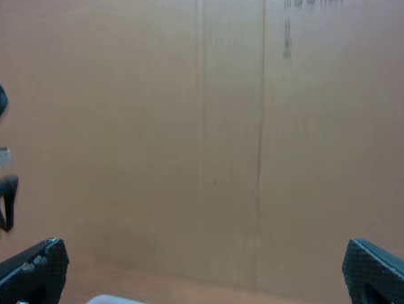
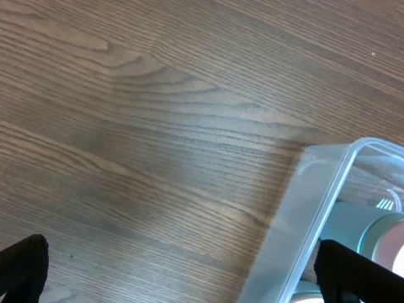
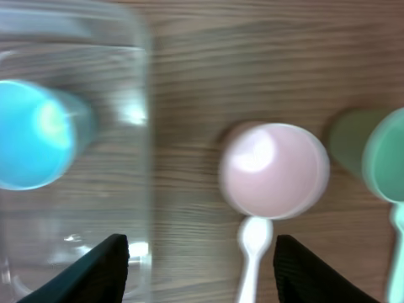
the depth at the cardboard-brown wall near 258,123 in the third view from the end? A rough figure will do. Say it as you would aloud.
sixty-three centimetres
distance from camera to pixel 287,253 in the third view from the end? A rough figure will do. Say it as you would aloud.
sixty-four centimetres
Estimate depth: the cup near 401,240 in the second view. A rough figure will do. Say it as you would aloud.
twenty-three centimetres
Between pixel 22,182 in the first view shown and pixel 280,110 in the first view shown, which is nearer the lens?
pixel 280,110 in the first view shown
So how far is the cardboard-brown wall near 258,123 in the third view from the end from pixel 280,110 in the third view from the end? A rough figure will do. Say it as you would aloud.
five centimetres
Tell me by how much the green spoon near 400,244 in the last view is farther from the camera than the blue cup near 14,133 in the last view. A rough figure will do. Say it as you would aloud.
ten centimetres
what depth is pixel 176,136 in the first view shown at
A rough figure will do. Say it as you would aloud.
seventy centimetres
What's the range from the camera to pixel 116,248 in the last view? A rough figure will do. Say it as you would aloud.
eight centimetres
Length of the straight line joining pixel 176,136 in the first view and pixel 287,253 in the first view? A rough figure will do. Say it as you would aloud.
thirty-six centimetres
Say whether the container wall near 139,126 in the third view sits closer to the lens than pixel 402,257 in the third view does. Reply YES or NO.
YES
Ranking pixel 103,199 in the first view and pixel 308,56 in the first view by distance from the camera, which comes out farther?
pixel 103,199 in the first view
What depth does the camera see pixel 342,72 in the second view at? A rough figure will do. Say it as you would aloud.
thirty-four centimetres
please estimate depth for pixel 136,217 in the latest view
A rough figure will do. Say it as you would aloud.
thirty centimetres
